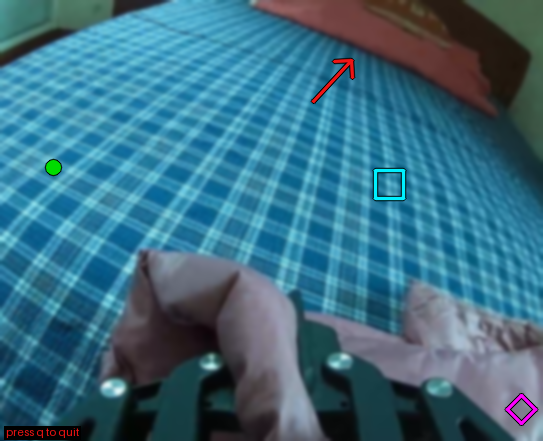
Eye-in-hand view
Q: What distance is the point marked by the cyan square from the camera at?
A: about 37.5 centimeters
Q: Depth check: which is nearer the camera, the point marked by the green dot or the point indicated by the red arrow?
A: the point marked by the green dot
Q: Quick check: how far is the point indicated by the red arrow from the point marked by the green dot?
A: about 78.1 centimeters
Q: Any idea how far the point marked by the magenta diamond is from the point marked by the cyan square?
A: about 29.7 centimeters
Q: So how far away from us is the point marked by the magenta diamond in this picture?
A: about 13.2 centimeters
